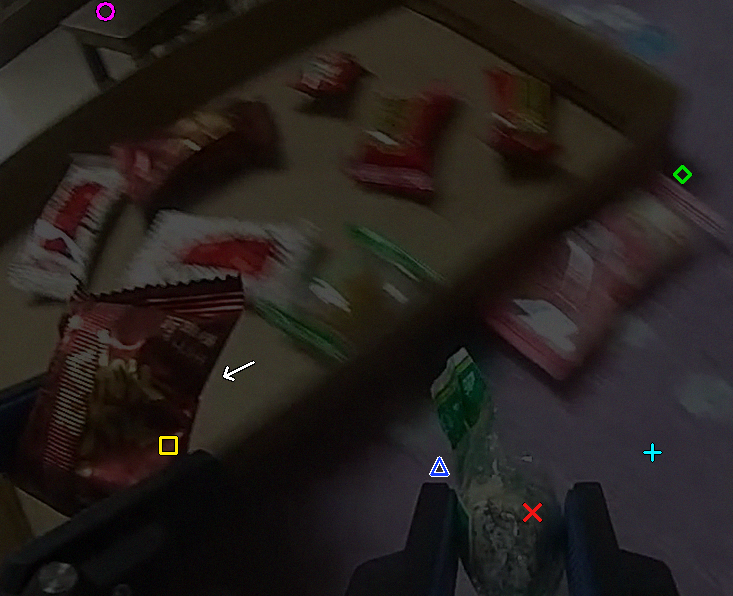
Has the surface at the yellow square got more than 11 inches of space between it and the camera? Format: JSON {"result": false}
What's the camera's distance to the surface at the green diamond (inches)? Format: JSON {"result_in": 9.7}
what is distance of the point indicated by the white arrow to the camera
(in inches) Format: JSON {"result_in": 9.0}
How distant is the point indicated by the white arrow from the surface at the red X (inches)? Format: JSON {"result_in": 5.8}
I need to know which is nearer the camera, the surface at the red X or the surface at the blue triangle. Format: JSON {"result": "surface at the red X"}
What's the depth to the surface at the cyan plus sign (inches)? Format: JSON {"result_in": 7.2}
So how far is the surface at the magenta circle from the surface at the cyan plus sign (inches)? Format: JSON {"result_in": 57.7}
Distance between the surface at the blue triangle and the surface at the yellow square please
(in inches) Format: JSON {"result_in": 3.6}
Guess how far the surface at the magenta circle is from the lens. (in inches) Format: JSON {"result_in": 50.9}
